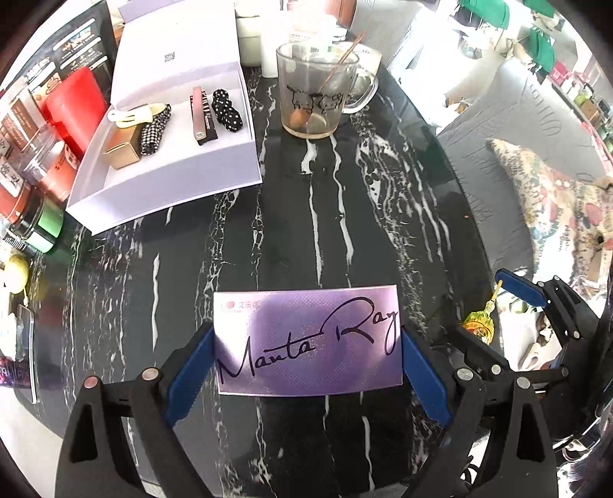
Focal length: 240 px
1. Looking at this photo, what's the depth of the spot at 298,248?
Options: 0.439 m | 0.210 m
0.210 m
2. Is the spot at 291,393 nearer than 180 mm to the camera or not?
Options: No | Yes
Yes
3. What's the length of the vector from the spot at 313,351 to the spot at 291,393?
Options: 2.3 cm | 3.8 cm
2.3 cm
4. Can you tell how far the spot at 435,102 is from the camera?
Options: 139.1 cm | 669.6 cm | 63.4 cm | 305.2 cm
139.1 cm
